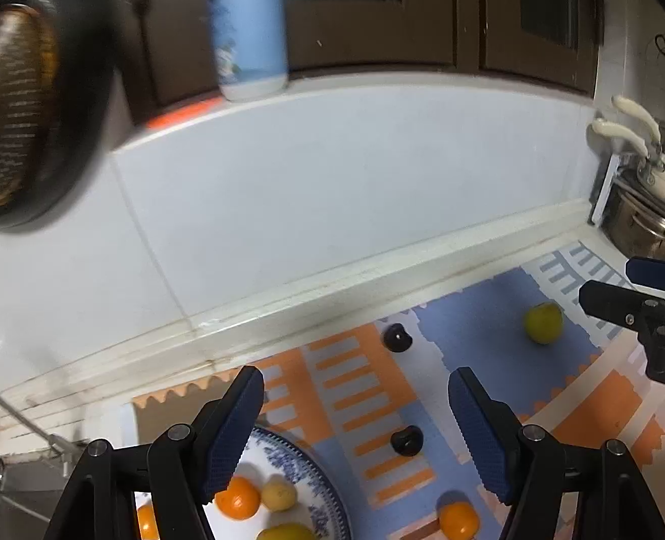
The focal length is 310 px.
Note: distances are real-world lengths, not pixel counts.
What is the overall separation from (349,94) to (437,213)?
176mm

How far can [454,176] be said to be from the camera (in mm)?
319

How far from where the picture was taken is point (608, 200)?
1.332ft

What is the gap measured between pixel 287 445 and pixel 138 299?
19.9cm

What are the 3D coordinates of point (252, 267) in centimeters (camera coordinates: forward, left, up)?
(29.7, 7.8, 0.3)

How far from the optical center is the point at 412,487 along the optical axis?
0.199m

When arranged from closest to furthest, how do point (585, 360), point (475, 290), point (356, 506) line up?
point (356, 506) < point (585, 360) < point (475, 290)

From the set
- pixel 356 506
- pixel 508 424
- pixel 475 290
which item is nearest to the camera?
pixel 508 424

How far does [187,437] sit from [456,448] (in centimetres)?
23.5

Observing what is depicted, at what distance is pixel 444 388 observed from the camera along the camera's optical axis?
26.7 cm

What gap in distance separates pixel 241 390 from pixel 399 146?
25.8 centimetres

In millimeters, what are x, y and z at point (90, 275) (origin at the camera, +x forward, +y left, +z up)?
(229, 231, 0)

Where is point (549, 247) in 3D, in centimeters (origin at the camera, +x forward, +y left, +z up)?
(40.9, -34.6, 4.2)

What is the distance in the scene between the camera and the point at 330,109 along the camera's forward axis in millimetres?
235

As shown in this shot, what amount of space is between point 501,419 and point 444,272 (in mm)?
323

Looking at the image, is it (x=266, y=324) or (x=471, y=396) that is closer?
(x=471, y=396)

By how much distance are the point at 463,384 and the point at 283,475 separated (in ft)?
0.650

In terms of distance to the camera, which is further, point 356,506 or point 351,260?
point 351,260

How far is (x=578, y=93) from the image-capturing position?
0.370 meters

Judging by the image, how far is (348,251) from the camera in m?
0.328

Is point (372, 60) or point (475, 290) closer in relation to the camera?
point (372, 60)

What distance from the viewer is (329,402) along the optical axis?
0.899 ft

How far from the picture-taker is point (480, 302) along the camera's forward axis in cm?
34.6
